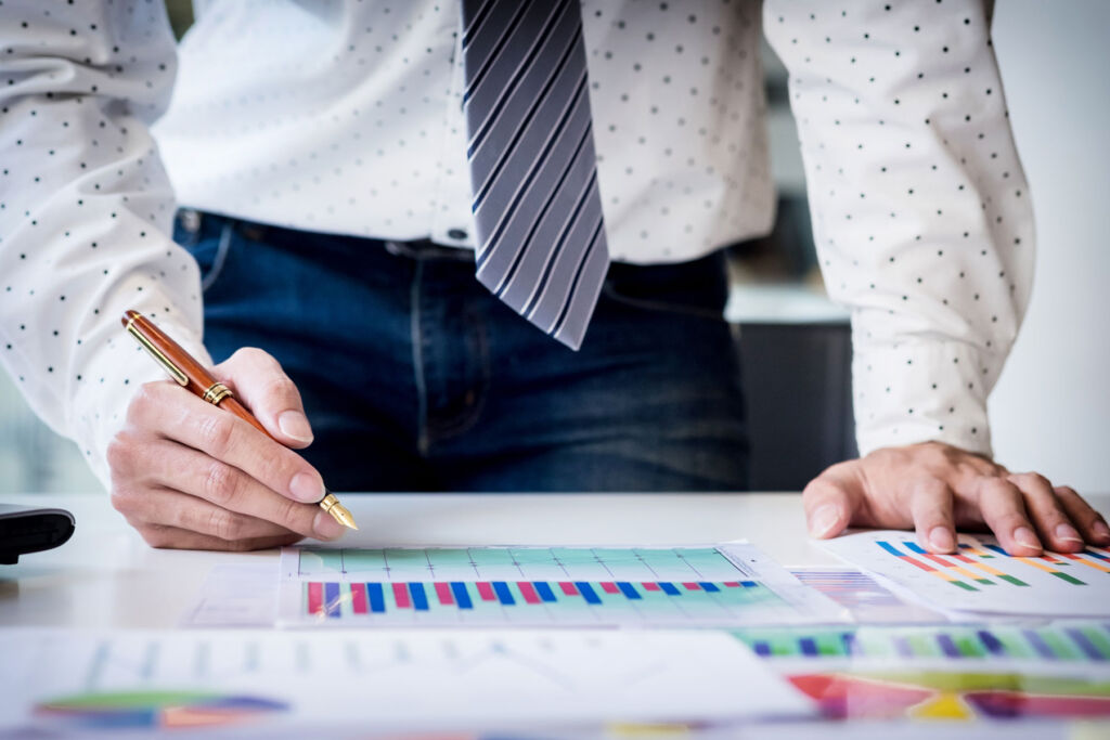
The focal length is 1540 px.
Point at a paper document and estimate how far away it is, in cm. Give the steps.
Location: (545, 587)
Opposite edges: (283, 583), (842, 609)
Size in the image = √((842 − 283)² + (609 − 583)²) = 560 px
True size ≈ 25.0 cm
Distance from the camera = focal length × true size ÷ size in the image = 1540 × 25.0 ÷ 560 = 68.8 cm
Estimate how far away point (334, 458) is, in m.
1.051
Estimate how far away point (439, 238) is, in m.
1.014
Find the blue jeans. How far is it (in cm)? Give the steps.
Location: (476, 367)
Opposite edges: (205, 306), (743, 425)
Size in the image = √((743 − 205)² + (425 − 306)²) = 551 px
True size ≈ 38.3 cm
Distance from the camera = focal length × true size ÷ size in the image = 1540 × 38.3 ÷ 551 = 107.0 cm
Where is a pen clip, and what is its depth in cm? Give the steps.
Location: (157, 355)
Opposite edges: (128, 322), (186, 385)
Size in the image = √((186 − 128)² + (385 − 322)²) = 86 px
True size ≈ 4.2 cm
Distance from the camera = focal length × true size ÷ size in the image = 1540 × 4.2 ÷ 86 = 75.2 cm
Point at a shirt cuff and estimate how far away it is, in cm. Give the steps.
Location: (920, 394)
Opposite edges: (852, 385), (985, 402)
Size in the image = √((985 − 852)² + (402 − 385)²) = 134 px
True size ≈ 7.7 cm
Distance from the camera = focal length × true size ÷ size in the image = 1540 × 7.7 ÷ 134 = 88.5 cm
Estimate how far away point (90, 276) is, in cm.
82.9
